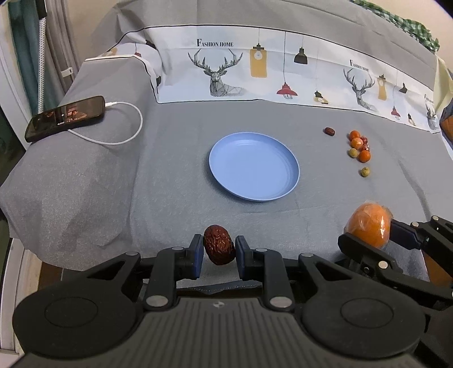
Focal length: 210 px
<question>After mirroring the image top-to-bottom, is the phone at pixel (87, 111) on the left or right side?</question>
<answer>left</answer>
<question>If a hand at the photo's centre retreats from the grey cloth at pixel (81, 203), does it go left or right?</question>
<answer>right</answer>
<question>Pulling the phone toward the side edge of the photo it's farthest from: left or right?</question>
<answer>right</answer>
